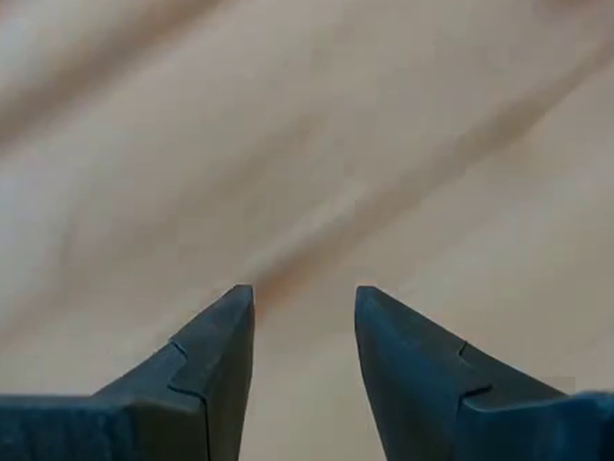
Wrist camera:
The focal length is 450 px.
- How far away from the viewer does the surface at (431, 123) sit (centimeters)?
= 17.0
- How far away from the viewer does the surface at (4, 354) sit (centimeters)?
= 15.5
- How far away from the viewer does the surface at (7, 297) sit (centimeters)?
= 15.5
- How far away from the viewer does the surface at (37, 83) sit (centimeters)?
= 15.5
